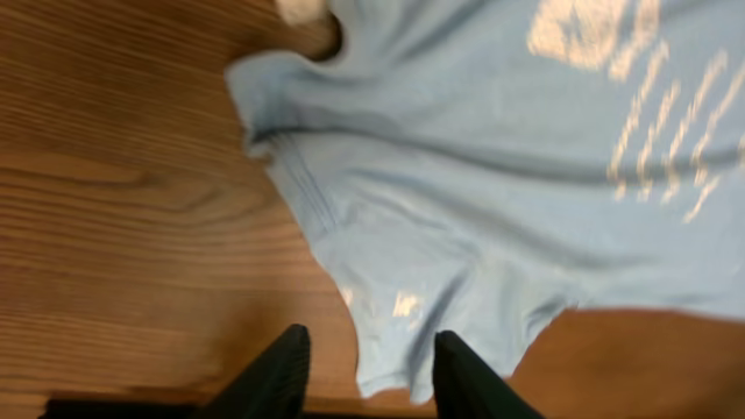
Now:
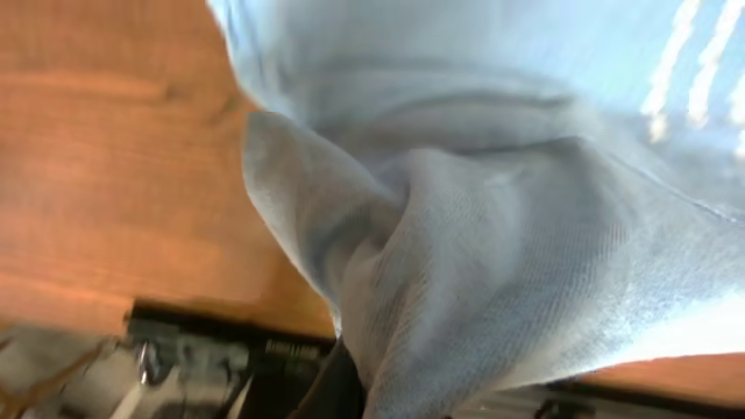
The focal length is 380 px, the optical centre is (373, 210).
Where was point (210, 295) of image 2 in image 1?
[154, 381]
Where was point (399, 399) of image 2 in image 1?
on the gripper
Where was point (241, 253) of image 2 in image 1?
[200, 335]
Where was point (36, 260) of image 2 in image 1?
out of view
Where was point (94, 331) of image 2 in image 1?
out of view
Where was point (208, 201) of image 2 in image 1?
[169, 286]
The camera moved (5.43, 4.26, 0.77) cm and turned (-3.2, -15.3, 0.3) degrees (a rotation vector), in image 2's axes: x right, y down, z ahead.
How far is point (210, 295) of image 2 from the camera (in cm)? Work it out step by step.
Same point in image 1: (154, 381)
Lens distortion: small
Corrected for the turn = (154, 381) rotated by (3.2, 15.3, -0.3) degrees = (277, 341)
Shift in x = 277 − 210 = 67 px
Pixels from centre = 277 − 373 = -96 px
Depth = (focal length × move right − pixels from centre × move ahead) ÷ shift = (380 × 5.43 − (-96) × 0.77) ÷ 67 = (2063.4 − (-73.92)) ÷ 67 = 2137.32 ÷ 67 = 31.9 cm
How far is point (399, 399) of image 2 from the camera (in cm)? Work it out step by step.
Same point in image 1: it moves with the camera, so can't triangulate
Depth ≈ 6.0 cm
